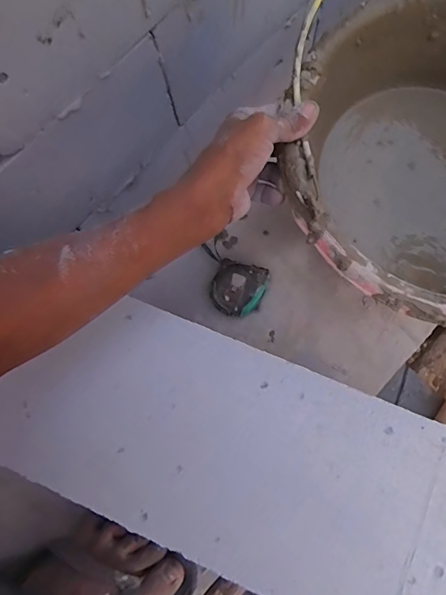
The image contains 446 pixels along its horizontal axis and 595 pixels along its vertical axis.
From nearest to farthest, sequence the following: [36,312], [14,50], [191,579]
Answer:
[36,312] → [14,50] → [191,579]

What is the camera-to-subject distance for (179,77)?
59.1 cm

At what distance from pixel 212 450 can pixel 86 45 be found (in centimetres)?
42.8

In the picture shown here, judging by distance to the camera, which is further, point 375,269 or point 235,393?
point 235,393

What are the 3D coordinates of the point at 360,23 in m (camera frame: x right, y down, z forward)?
(0.119, -0.237, 0.349)

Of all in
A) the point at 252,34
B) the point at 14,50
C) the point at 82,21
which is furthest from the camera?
the point at 252,34

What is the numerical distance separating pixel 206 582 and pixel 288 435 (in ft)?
0.723

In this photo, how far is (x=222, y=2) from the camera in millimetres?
546

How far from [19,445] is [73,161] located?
356 mm

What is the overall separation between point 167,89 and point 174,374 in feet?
1.349

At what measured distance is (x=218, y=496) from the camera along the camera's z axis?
0.393 m

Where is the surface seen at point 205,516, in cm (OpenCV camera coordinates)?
(-1.6, 20.3, 39.0)

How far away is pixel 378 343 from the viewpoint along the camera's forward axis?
0.486m

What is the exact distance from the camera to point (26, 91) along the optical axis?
41.7cm

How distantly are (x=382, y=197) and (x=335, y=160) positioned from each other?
0.060 metres

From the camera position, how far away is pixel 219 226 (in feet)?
1.066

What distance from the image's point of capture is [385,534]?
1.192 ft

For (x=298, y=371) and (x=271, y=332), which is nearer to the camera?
(x=298, y=371)

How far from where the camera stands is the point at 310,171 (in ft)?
1.069

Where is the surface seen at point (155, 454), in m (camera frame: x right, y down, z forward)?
(-0.065, 0.151, 0.406)

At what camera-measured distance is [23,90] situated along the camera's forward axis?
413mm

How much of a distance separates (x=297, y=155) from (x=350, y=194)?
99 millimetres

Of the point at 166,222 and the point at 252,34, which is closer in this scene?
the point at 166,222
